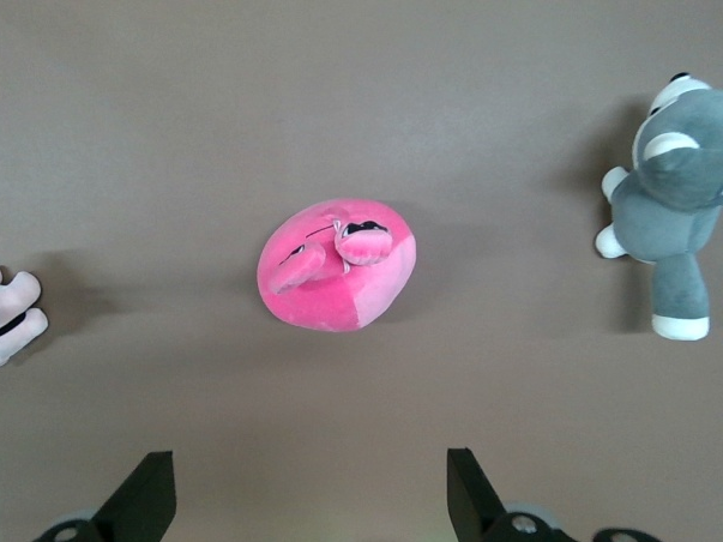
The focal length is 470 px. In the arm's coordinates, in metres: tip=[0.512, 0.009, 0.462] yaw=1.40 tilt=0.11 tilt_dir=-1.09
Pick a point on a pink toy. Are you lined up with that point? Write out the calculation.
Pink toy: at (335, 266)
Spot straight below the gripper: (356, 289)
Gap right in the image: about -0.021 m
Gap up in the image: about 0.027 m
Image right, in the arm's axes = (cos(yaw), sin(yaw)) = (cos(1.40), sin(1.40)) = (0.170, 0.985)
Image up, in the arm's axes = (-sin(yaw), cos(yaw)) = (-0.985, 0.170)
Move = gap right * image right + gap up * image up = -0.021 * (0.170, 0.985) + 0.027 * (-0.985, 0.170) = (-0.030, -0.016) m
Target = tip + move = (0.512, 0.009) + (-0.030, -0.016) = (0.482, -0.007) m
Distance to move = sqrt((-0.030)^2 + (-0.016)^2) = 0.034 m
Lined up (within 0.02 m)? 0.034 >= 0.02, so no
